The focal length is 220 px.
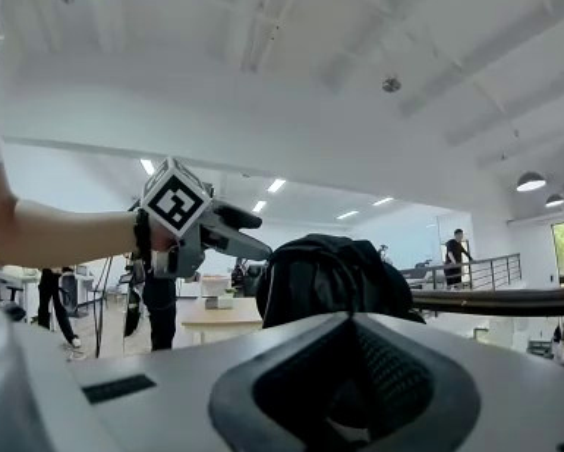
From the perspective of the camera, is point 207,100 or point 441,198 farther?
point 441,198

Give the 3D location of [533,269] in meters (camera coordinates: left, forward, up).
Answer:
(-7.371, 3.886, -1.648)

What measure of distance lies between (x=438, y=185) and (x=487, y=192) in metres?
2.403

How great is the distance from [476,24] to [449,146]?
278.1 cm

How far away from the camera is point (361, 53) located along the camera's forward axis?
2036mm

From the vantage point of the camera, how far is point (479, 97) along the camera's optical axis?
89.11 inches

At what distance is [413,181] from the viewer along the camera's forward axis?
10.360ft

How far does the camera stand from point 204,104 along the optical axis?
2.264 meters

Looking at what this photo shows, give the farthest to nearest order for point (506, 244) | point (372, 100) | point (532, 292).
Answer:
point (506, 244), point (372, 100), point (532, 292)

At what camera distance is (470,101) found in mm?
2415

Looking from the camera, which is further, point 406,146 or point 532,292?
point 406,146

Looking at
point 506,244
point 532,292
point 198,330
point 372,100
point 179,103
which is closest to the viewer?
point 532,292

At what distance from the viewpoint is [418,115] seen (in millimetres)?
3063

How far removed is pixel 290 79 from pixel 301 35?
63.5 centimetres

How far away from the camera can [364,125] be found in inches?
115.14

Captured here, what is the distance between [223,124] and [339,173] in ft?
4.930

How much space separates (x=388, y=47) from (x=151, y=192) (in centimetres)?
304.2

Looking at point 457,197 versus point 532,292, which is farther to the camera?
point 457,197

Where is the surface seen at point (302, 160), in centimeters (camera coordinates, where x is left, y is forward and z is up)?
(-22.1, 258.6, 77.3)

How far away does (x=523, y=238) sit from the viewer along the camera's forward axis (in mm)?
4168

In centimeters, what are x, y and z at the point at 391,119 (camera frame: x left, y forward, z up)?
(-175.2, 310.6, 179.3)

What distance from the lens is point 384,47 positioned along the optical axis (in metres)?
1.875

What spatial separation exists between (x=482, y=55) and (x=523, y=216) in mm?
5360
